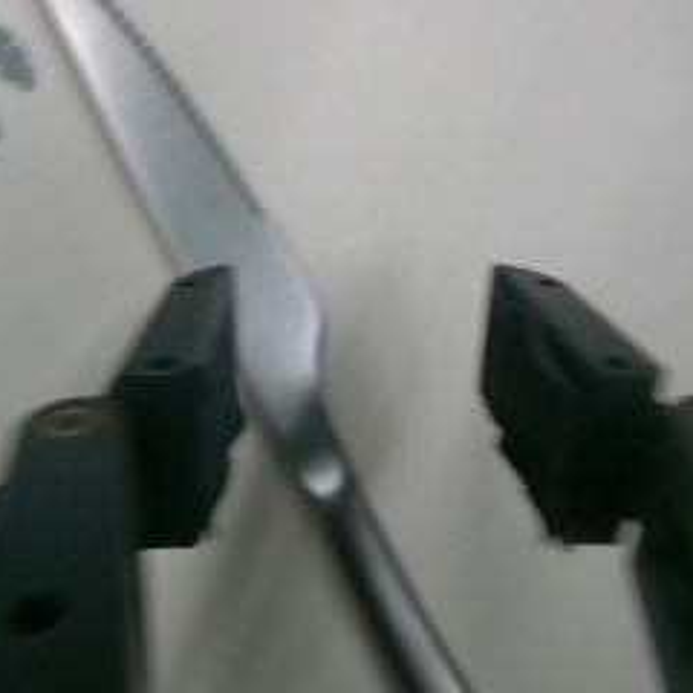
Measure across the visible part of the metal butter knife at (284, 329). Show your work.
Actual size ~ 1.9 cm
Opposite edges: (240, 353), (319, 311)
Size in pixels = sqrt((319 - 240)**2 + (353 - 311)**2) = 89 px
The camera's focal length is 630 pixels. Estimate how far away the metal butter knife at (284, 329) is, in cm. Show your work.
Depth = focal length * actual size / size in pixels = 630 * 1.9 / 89 = 13.4 cm
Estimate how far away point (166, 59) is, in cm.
13.1
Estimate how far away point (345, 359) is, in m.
0.13
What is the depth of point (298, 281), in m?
0.13
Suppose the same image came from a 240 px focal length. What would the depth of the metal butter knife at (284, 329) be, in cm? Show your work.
Depth = focal length * actual size / size in pixels = 240 * 1.9 / 89 = 5.1 cm
